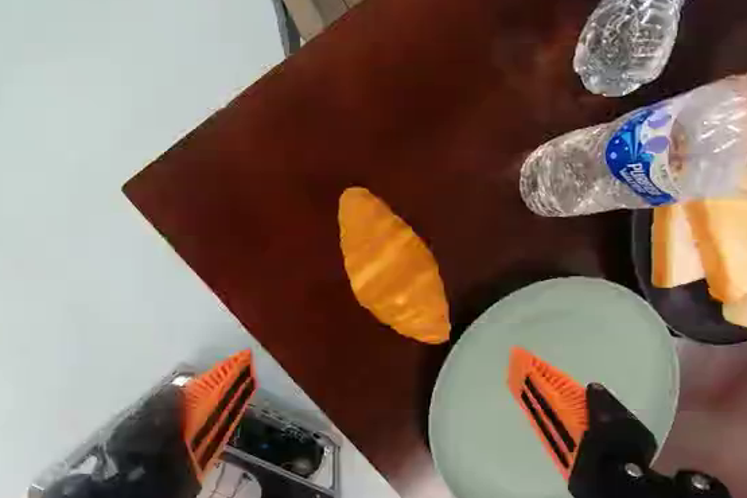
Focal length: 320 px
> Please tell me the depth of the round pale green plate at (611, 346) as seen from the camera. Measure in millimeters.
about 315 mm
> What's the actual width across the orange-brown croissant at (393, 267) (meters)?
about 0.066 m
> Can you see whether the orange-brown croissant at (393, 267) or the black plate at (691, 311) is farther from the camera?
the black plate
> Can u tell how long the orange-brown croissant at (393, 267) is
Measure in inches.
about 5.0 in
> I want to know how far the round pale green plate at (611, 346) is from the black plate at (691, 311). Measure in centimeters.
about 9.4 cm
